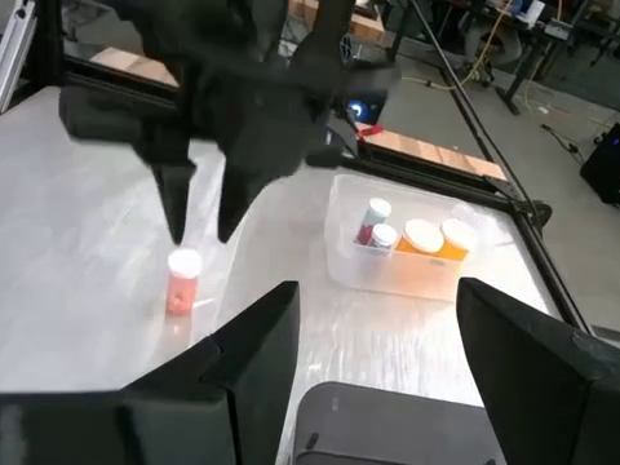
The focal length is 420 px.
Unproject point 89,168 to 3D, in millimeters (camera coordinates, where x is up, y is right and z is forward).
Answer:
(71, -242, 488)

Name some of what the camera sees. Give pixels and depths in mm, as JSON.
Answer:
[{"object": "pinkish bottle", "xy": [182, 283], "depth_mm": 346}]

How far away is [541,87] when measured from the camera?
4.322m

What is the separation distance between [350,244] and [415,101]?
3.272m

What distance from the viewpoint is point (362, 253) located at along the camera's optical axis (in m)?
0.417

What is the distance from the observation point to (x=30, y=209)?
0.422 m

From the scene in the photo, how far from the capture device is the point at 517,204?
2.156 ft

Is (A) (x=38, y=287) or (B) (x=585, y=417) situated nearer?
(B) (x=585, y=417)

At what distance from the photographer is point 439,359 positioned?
15.76 inches

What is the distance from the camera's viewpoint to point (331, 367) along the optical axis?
14.43 inches

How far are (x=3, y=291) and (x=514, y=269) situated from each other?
55.0 cm

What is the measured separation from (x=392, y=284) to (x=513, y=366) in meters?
0.368

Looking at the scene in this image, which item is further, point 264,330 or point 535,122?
point 535,122

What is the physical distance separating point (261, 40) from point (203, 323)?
9.32 inches

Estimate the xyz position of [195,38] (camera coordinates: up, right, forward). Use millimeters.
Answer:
(104, -61, 231)

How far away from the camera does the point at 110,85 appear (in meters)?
0.616

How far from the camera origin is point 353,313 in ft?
1.378

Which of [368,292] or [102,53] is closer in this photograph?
[368,292]
